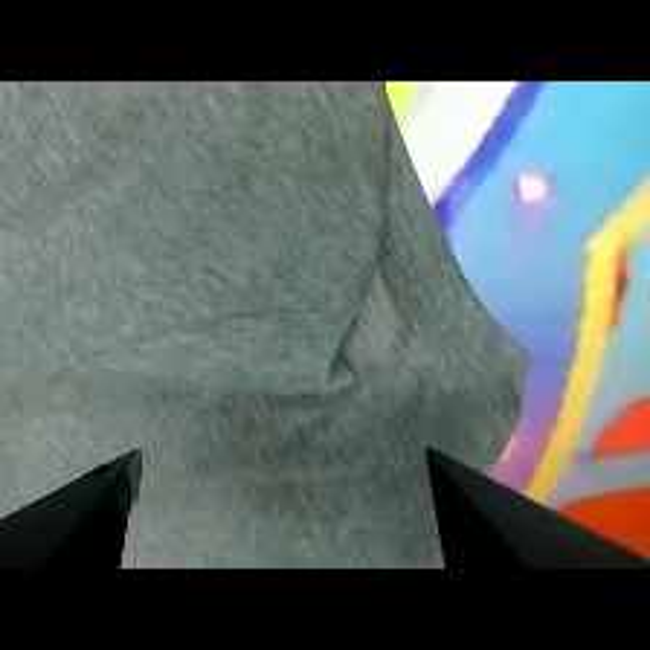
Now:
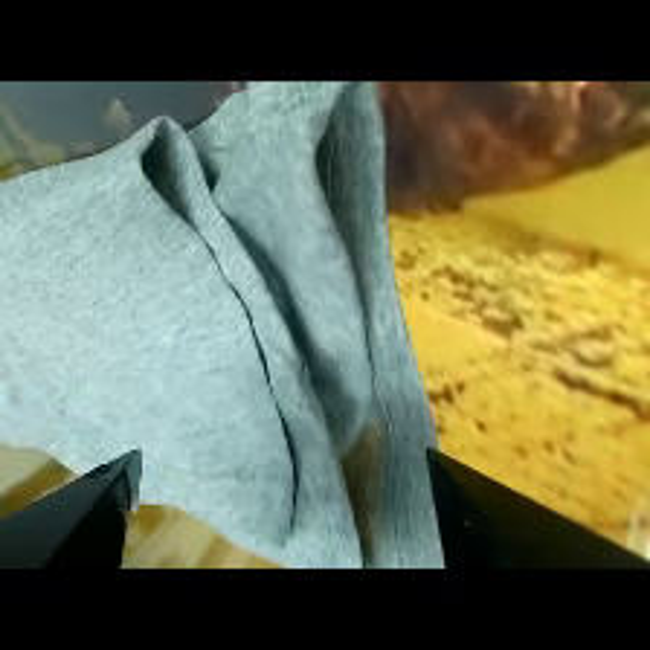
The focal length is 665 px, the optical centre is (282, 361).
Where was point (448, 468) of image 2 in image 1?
on the gripper
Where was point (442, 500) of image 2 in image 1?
on the gripper
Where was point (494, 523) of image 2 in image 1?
on the gripper
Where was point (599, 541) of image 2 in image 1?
on the gripper
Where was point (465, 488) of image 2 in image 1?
on the gripper
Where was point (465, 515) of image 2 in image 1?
on the gripper
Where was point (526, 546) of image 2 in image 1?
on the gripper
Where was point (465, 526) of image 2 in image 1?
on the gripper
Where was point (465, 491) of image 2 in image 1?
on the gripper
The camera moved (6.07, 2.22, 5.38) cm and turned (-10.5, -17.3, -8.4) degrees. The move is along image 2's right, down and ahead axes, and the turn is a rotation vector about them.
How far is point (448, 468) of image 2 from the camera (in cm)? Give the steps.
Same point in image 1: it moves with the camera, so can't triangulate
Estimated depth ≈ 17.7 cm
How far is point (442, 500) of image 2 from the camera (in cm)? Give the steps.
Same point in image 1: it moves with the camera, so can't triangulate
Estimated depth ≈ 17.9 cm
